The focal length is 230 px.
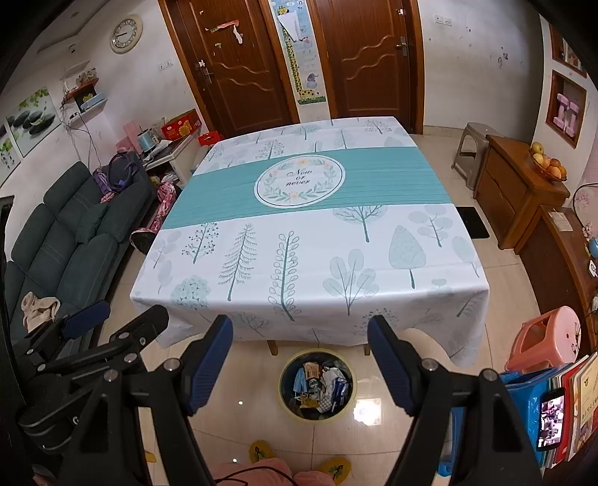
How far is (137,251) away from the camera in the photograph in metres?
1.535

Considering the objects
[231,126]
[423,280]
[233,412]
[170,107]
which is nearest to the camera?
[423,280]

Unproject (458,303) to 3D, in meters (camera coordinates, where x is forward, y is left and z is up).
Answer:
(0.289, -0.245, -0.072)

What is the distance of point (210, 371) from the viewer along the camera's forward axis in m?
0.079

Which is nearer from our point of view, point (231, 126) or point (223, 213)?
point (223, 213)

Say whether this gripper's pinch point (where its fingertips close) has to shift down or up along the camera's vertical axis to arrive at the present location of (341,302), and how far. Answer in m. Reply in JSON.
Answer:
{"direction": "down", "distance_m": 0.024}

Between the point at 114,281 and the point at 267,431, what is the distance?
1.560 meters

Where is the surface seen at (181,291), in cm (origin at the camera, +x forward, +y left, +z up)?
(36.2, 20.9, -6.1)

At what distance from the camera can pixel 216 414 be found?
769 millimetres

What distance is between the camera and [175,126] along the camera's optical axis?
5.421 feet

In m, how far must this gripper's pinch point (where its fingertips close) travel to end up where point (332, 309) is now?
0.190

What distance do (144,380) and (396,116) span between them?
2549mm

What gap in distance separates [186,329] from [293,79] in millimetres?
2008

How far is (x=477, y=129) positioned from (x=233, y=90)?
2148 mm

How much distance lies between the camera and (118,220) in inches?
51.45

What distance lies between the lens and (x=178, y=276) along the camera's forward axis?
387 millimetres

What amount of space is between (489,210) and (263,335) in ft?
4.763

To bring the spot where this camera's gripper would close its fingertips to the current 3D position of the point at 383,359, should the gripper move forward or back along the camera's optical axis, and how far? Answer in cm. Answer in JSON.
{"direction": "back", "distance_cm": 4.3}

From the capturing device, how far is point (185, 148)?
1.720m

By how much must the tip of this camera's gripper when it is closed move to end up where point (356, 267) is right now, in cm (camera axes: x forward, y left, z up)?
(19.3, -7.9, 2.2)

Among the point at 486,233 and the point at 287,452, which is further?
the point at 486,233

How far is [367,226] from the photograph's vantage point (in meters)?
0.363

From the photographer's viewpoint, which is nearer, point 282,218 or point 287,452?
point 282,218

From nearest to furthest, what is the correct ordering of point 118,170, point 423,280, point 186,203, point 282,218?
point 423,280 < point 282,218 < point 186,203 < point 118,170

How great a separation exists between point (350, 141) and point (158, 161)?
5.887 ft

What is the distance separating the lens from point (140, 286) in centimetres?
39.5

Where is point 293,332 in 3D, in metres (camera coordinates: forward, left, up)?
(0.403, 0.012, -0.138)
